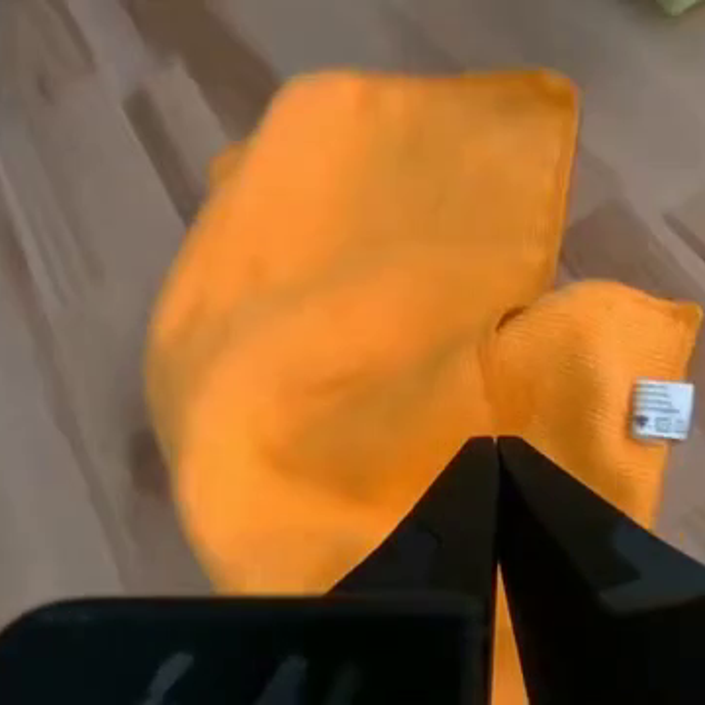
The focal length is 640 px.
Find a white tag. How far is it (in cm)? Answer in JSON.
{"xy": [660, 398], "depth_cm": 22.7}
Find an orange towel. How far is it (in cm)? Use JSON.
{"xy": [365, 339], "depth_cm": 26.4}
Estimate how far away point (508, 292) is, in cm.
26.1
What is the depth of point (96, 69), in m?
0.393
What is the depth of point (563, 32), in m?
0.308
